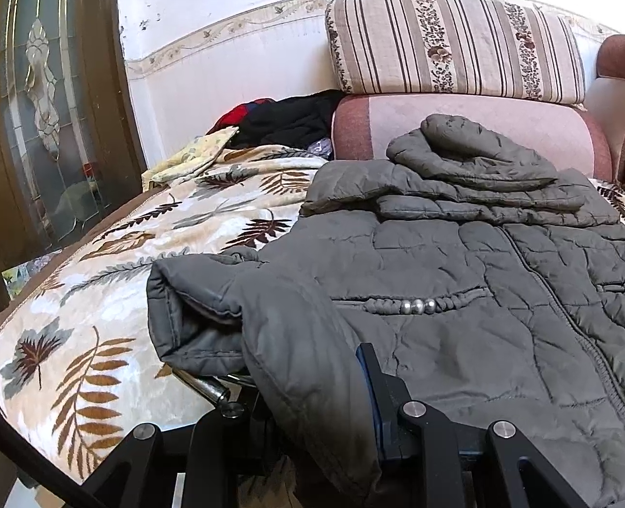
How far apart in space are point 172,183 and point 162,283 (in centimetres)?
77.3

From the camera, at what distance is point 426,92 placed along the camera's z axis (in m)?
0.65

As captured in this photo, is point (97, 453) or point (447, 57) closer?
point (97, 453)

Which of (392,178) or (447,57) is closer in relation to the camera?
(392,178)

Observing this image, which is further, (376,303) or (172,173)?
(172,173)

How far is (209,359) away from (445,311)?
17.0 centimetres

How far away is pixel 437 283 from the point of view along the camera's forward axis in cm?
22.6

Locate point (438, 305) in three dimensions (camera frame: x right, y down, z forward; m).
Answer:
(0.092, 0.037, 0.203)

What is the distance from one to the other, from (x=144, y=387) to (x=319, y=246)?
210mm

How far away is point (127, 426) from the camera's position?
0.16 meters

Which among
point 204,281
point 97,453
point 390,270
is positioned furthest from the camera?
point 390,270

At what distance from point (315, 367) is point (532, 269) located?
0.25m

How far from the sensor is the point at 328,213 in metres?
0.37

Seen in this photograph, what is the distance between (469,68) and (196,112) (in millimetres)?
977

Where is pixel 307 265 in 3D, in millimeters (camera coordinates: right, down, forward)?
(-4, 11, 272)

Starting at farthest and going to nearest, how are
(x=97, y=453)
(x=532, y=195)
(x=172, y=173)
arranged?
(x=172, y=173) → (x=532, y=195) → (x=97, y=453)

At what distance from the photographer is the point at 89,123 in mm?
818

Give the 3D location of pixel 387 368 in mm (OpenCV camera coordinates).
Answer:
(45, 69, 168)

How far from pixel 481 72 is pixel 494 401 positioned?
31.33 inches

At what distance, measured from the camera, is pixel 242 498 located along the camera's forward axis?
4.79 inches

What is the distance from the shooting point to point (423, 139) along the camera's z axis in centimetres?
42.9

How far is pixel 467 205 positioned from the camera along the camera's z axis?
1.075 feet

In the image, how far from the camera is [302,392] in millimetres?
74
